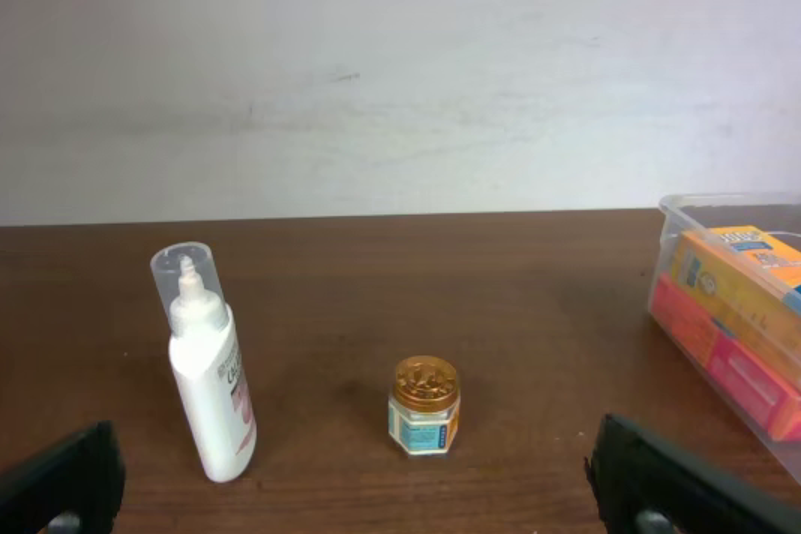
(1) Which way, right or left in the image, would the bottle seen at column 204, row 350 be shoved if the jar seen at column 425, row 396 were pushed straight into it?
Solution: Left.
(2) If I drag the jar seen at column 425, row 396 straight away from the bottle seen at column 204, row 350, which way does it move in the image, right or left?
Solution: Right.
